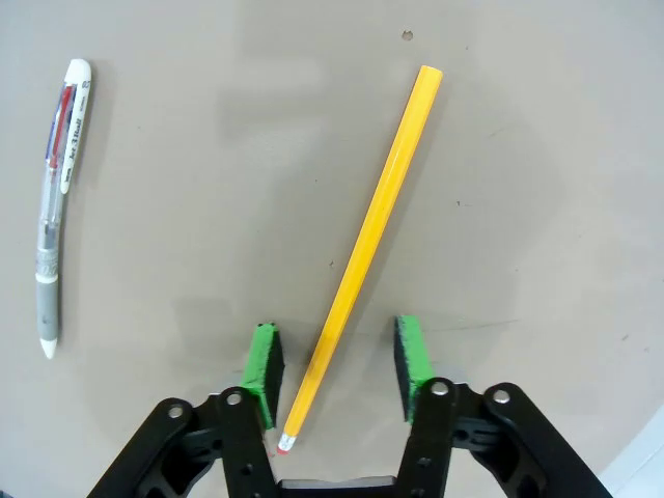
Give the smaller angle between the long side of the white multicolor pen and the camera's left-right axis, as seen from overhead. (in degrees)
~65 degrees.
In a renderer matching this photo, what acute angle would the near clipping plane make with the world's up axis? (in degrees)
~66 degrees.
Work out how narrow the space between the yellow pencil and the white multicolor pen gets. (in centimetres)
~10.8 cm.
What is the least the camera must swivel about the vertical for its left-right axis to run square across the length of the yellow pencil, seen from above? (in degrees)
~23 degrees.
